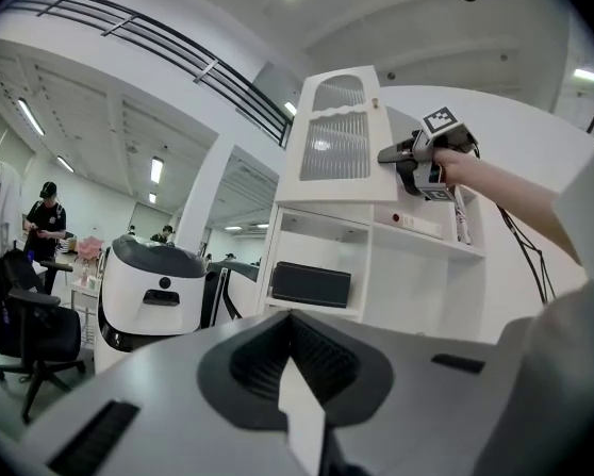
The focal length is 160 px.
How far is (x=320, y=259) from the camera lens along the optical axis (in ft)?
2.632

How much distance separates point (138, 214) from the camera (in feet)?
12.297

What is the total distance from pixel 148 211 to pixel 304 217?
5.996m

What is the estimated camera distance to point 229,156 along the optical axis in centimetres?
159.0

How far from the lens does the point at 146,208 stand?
154.21 inches

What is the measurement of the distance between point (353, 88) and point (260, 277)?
69.0cm

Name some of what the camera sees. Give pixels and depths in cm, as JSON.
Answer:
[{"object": "door", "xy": [334, 137], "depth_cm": 40.2}]

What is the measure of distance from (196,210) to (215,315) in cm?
97.8

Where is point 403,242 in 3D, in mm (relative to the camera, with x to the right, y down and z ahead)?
(404, 18, 551)

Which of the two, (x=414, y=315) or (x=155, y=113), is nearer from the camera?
(x=414, y=315)

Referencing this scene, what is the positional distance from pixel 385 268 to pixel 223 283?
112.1cm

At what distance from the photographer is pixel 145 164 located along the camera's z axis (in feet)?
7.906

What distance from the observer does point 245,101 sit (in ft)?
6.221

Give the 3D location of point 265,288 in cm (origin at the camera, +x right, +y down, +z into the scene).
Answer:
(-7.8, 12.7, 39.2)

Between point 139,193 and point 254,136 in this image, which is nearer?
point 254,136

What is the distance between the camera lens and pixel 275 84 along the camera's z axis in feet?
8.654

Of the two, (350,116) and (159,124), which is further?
(159,124)

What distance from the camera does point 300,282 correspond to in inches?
16.10
